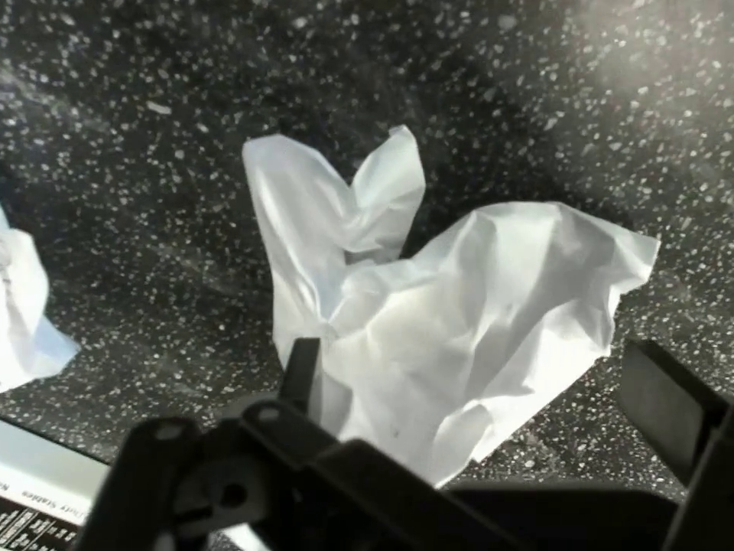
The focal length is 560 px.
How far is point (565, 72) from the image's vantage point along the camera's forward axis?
16.0cm

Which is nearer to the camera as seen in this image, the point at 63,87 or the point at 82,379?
the point at 63,87

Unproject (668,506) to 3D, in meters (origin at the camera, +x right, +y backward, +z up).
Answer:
(0.049, -0.092, -0.038)

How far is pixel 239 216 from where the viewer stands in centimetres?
18.6

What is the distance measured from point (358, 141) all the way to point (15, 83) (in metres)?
0.098

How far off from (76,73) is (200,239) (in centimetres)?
6.1

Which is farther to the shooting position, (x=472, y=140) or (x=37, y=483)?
(x=37, y=483)

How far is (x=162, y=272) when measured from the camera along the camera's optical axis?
0.655 feet

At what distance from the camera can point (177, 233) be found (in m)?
0.189

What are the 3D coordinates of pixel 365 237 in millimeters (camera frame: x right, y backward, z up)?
(0, -166, 11)

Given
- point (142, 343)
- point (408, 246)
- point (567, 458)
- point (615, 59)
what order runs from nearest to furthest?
point (615, 59) < point (408, 246) < point (142, 343) < point (567, 458)

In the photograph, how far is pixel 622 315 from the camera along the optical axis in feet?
0.710

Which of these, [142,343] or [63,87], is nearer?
[63,87]

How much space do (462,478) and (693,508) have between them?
0.210 meters

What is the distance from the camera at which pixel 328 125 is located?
0.551ft

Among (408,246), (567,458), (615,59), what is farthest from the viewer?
(567,458)

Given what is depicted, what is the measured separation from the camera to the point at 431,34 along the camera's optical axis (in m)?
0.153

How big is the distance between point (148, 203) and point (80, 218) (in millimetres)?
24

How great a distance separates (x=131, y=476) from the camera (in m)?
0.094

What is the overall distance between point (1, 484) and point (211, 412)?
3.62 inches

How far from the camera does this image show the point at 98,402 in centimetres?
24.0

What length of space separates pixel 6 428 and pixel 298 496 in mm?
207

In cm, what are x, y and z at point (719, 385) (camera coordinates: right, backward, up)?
(15.1, -24.1, -4.7)
